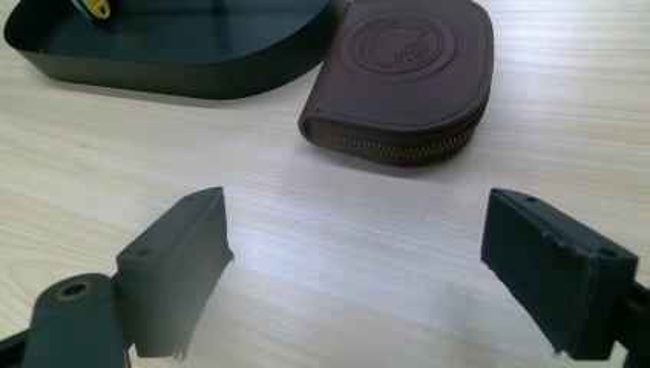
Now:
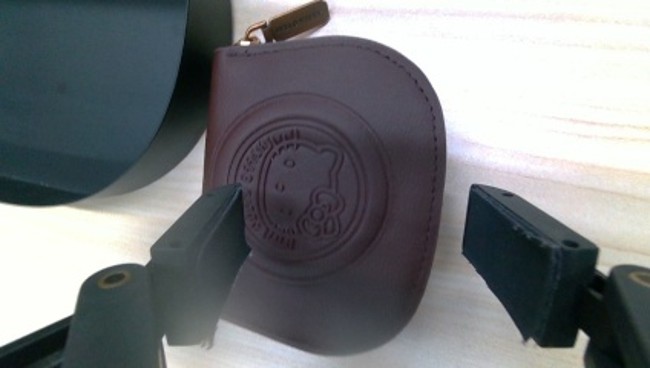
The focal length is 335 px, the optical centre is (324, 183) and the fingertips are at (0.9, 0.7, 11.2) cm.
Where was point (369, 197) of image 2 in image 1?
[445, 46]
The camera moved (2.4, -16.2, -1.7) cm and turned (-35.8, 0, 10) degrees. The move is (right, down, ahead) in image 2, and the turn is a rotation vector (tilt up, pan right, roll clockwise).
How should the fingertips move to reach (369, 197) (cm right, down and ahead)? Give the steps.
Same point in image 1: (445, 46)
Lens distortion: small
Without the rotation = (445, 46) rotated by (35.8, 0, -10) degrees = (467, -401)
Disparity in y = -401 - 197 = -598 px
Pixels from centre = -401 - 183 = -584 px
Depth = (focal length · move down - pixels from centre · move ahead) / disparity = (335 · (-16.2) - (-584) · (-1.7)) / (-598) = (-5427 - 992.8) / (-598) = -6419.8 / (-598) = 10.7 cm
Right of the camera = (x - centre x) · depth / focal length = (369 - 324) · 10.7 / 335 = 1.4 cm
Down from the camera = (y - centre y) · depth / focal length = (197 - 183) · 10.7 / 335 = 0.4 cm
Offset = (right, down, depth) - fingertips = (1.4, 0.4, 10.7) - (0.9, 0.7, 11.2) = (0.5, -0.3, -0.5) cm
If I closed now, would that point be between the fingertips? yes
